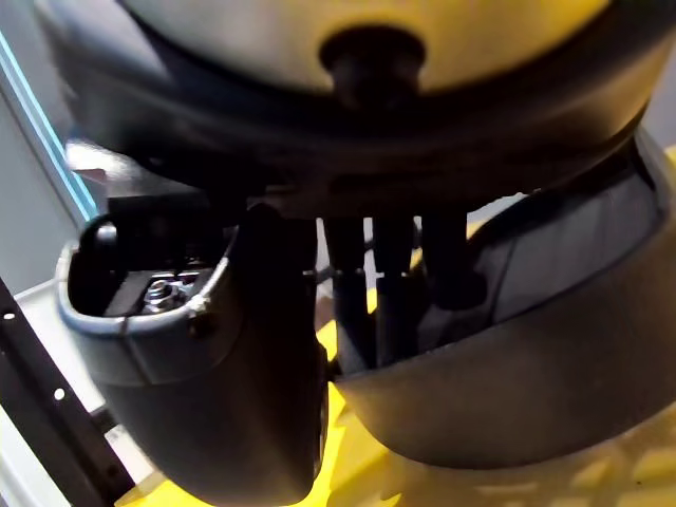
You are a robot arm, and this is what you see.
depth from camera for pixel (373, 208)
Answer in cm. about 7.4 cm
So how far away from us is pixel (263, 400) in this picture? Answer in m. about 0.068 m
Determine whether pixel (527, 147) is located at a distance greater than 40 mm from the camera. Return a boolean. true
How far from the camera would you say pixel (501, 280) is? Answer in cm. about 10.8 cm
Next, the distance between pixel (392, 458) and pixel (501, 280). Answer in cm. about 9.2 cm
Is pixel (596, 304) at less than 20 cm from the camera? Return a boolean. true
